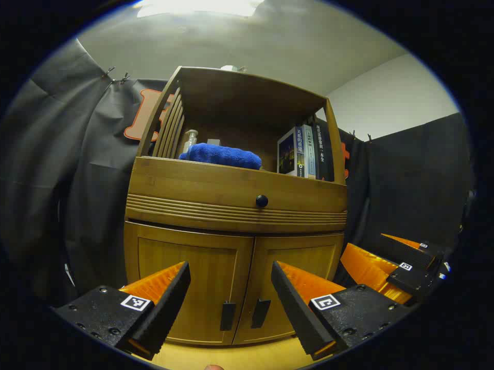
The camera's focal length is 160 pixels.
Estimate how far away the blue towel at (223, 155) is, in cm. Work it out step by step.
True size ≈ 17.3 cm
Edges: (186, 150), (261, 160)
Apparent size = √((261 − 186)² + (160 − 150)²) = 76 px
Distance from the camera = focal length × true size ÷ apparent size = 160 × 17.3 ÷ 76 = 36.4 cm
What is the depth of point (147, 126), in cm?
34.0
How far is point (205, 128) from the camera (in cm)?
72.7
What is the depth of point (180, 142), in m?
0.712
